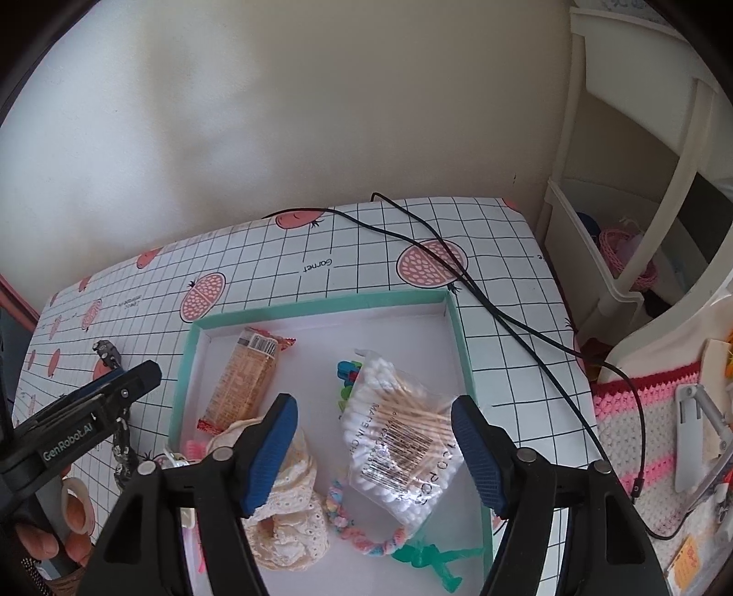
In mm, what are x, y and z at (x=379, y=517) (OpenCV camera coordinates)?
(5, 128, 153)

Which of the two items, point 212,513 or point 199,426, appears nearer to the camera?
point 212,513

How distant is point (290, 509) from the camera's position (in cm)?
13.3

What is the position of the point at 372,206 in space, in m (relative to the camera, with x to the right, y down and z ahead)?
(0.001, -0.137, 0.316)

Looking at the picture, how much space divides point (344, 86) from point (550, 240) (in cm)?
35.9

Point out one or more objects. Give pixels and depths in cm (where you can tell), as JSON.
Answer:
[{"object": "cream lace cloth", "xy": [284, 518]}, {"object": "shallow teal box", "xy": [320, 305], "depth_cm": 21.9}, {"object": "wafer packet", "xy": [247, 380], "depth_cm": 19.0}, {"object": "dark chain", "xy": [121, 449]}, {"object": "black cable", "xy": [504, 316]}, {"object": "pastel braided band", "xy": [352, 527]}]

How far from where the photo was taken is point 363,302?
0.218 metres

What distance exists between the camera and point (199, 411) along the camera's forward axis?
20.7cm

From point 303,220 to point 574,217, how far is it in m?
0.335

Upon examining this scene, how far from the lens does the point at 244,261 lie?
0.301m

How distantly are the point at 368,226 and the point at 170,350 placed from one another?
25.8 centimetres

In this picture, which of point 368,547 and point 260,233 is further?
point 260,233

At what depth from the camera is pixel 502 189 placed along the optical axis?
0.354 m

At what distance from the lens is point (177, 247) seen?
1.132ft

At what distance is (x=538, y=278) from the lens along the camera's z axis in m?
0.236

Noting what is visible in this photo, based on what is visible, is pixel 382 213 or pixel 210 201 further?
pixel 210 201

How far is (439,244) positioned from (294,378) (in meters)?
0.187

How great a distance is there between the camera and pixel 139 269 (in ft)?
1.132
